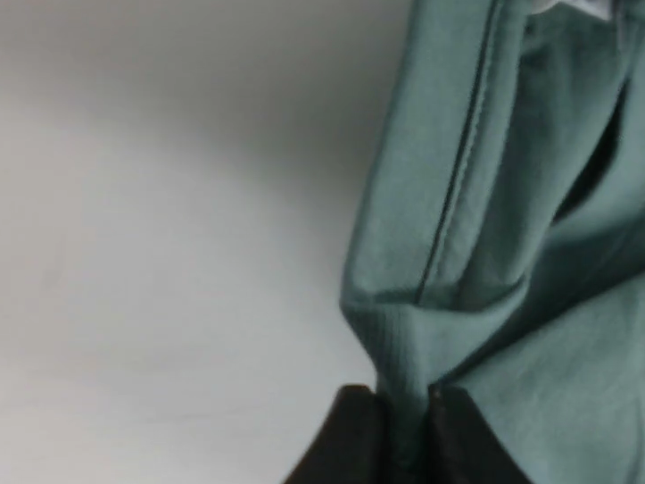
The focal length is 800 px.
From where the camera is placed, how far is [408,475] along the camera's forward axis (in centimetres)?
10.1

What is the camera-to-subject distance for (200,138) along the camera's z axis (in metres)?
0.16

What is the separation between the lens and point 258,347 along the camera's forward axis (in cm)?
17.5

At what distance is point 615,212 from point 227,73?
8.5 centimetres

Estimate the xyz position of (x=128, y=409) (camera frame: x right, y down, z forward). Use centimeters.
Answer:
(-4.0, 3.5, 17.0)

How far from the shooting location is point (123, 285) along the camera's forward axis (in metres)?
0.16

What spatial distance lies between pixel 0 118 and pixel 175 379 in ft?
0.20

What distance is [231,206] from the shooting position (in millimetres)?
167

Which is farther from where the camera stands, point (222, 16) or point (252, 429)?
point (252, 429)

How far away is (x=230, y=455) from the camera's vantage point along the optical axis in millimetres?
179

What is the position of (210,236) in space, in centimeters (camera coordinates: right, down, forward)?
(-2.3, -0.1, 16.7)

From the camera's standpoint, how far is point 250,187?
167 mm

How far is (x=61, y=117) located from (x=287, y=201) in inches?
1.82

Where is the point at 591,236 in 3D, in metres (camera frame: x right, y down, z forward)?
(0.056, -0.001, 0.166)

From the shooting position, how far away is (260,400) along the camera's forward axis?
0.585ft

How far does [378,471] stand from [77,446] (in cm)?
9.2

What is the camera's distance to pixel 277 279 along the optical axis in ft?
0.57

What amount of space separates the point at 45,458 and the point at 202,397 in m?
0.03
